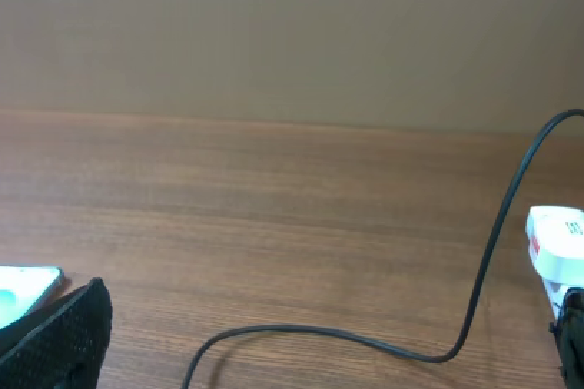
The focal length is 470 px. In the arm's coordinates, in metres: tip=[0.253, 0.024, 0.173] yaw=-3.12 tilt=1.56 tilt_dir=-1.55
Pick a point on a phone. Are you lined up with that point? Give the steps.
Phone: pixel (6, 291)
Spot straight below the gripper: below the picture
Error right in the picture ≈ -0.247 m
Error up in the picture ≈ 0.190 m
Picture right, in the arm's axes = (cos(yaw), sin(yaw)) = (cos(-3.12), sin(-3.12)) = (-1.000, -0.022)
Picture up, in the arm's axes = (-sin(yaw), cos(yaw)) = (0.022, -1.000)
Move = error right * picture right + error up * picture up = -0.247 * (-1.000, -0.022) + 0.190 * (0.022, -1.000) = (0.251, -0.185) m
New position = tip + move = (0.253, 0.024) + (0.251, -0.185) = (0.504, -0.161) m
Distance to move = sqrt(0.251^2 + (-0.185)^2) = 0.312 m
Lined up (within 0.02 m)? 0.312 >= 0.02, so no
